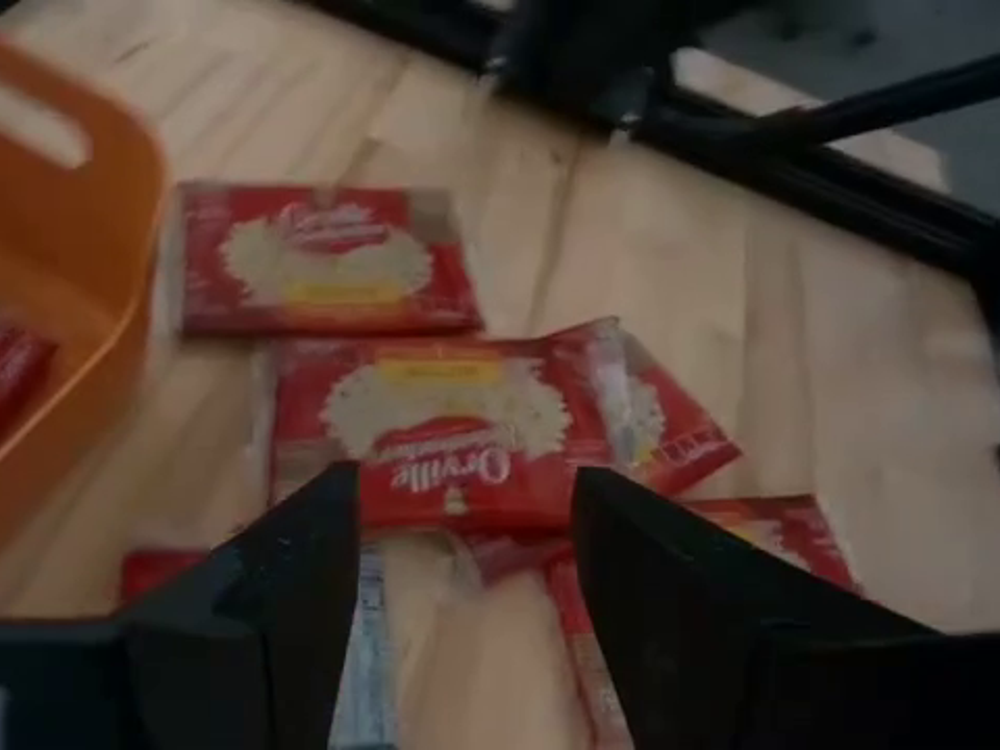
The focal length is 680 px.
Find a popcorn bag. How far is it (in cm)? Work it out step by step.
Position in the image: (319, 261)
Edges: (180, 258), (465, 258)
Size in the image = 465 - 180 = 285 px
Real size ≈ 15.9 cm
Distance from the camera = focal length × real size / size in the image = 680 × 15.9 / 285 = 37.9 cm
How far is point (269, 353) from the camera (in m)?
0.338
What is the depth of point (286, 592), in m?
0.064
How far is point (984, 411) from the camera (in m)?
0.455
